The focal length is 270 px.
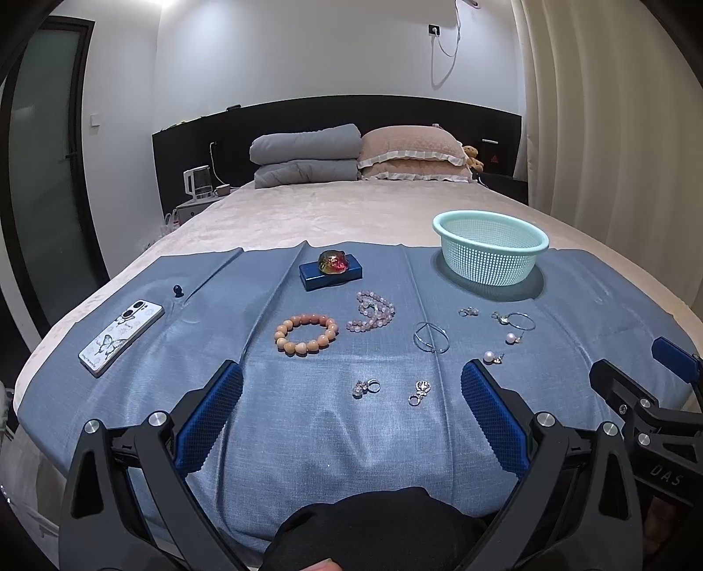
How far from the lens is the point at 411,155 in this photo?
1349 millimetres

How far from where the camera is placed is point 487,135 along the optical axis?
1572mm

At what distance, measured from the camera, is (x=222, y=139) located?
156.8 cm

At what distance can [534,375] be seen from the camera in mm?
225

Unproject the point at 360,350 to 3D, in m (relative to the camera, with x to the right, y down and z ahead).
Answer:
(0.010, 0.067, 0.280)

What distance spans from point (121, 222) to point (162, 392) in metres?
1.81

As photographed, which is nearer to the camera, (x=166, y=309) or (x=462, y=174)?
(x=166, y=309)

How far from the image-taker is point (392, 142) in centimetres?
135.4

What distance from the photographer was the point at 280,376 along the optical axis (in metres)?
0.25

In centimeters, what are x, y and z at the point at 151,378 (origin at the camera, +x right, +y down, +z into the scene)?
(-22.2, 10.3, 22.9)

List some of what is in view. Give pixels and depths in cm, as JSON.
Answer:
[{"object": "blue cloth", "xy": [307, 434], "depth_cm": 19.8}]

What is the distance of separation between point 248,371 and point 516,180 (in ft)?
6.35

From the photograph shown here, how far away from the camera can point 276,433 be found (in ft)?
0.65

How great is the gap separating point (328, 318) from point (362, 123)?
1678 millimetres

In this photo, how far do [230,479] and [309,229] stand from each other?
21.36 inches

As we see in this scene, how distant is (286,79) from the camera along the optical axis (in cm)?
142.7

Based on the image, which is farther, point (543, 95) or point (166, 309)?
point (543, 95)

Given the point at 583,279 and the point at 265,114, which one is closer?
the point at 583,279
